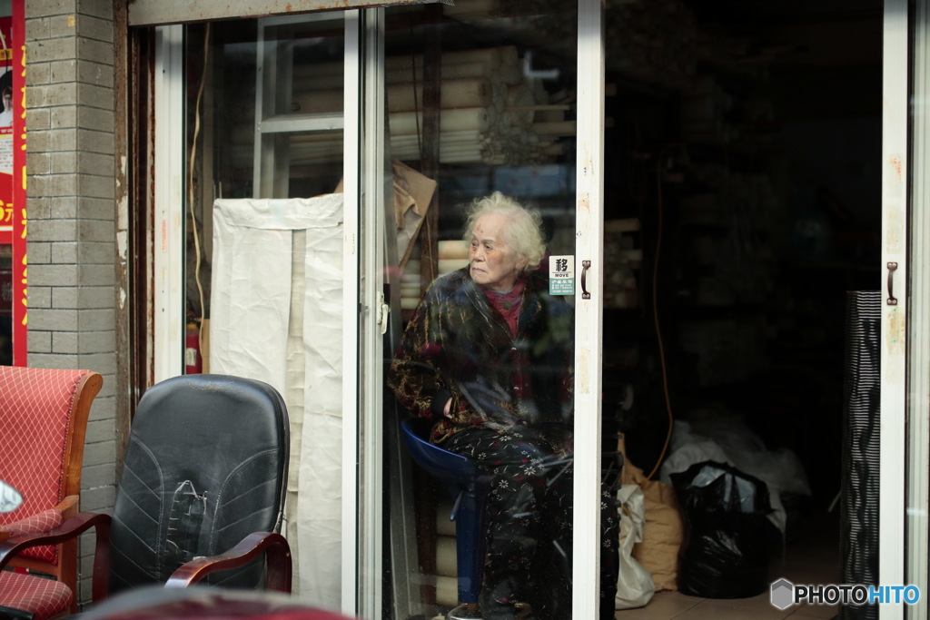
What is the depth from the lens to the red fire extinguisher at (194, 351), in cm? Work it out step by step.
Edges: (191, 322), (193, 374)
True span across the view ≈ 22.1 cm
Span in the image = √((193 - 191)² + (374 - 322)²) = 52 px
Focal length ≈ 1000 px
Distance from the camera = focal length × true span / span in the image = 1000 × 22.1 / 52 = 425.0 cm
